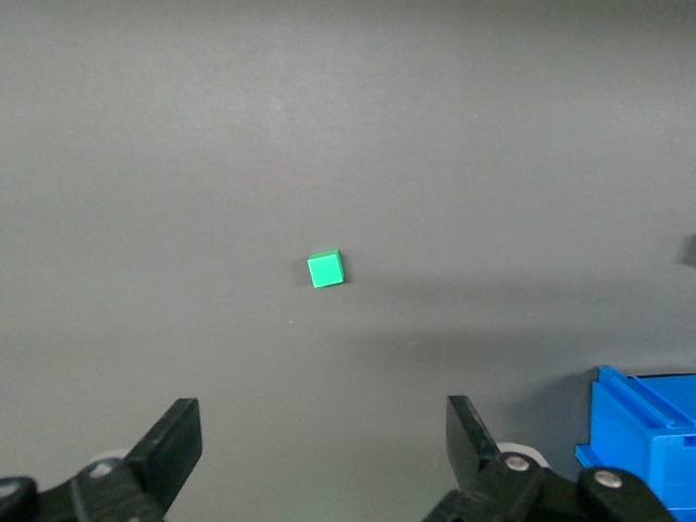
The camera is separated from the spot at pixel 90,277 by 55cm.
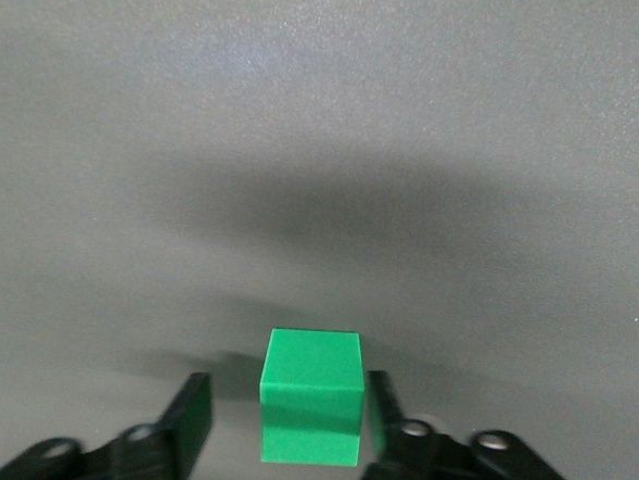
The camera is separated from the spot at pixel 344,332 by 17cm.
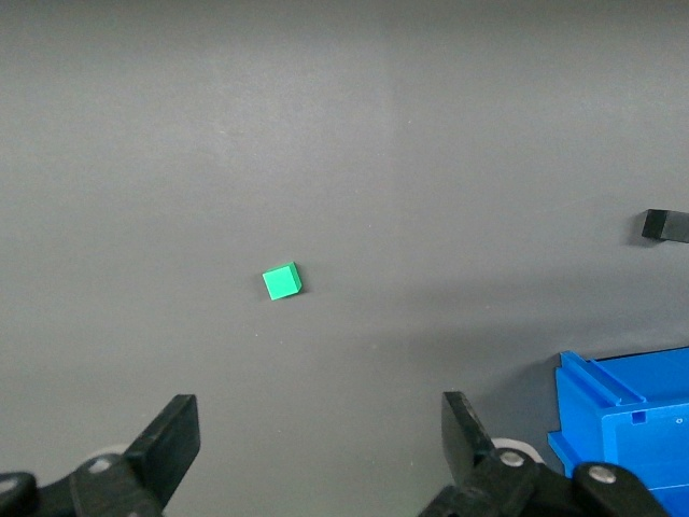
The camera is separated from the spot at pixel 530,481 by 10cm.
